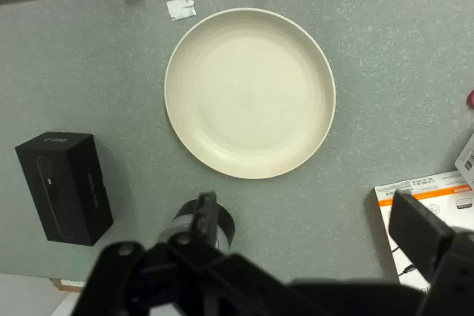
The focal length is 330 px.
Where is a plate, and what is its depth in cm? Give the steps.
Position in the image: (249, 84)
Opposite edges: (164, 93), (335, 93)
Size in the image = 335 − 164 = 171 px
True size ≈ 25.2 cm
Distance from the camera = focal length × true size / size in the image = 330 × 25.2 / 171 = 48.6 cm
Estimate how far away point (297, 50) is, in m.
0.456
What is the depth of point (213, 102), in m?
0.521
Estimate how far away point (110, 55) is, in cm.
52.9
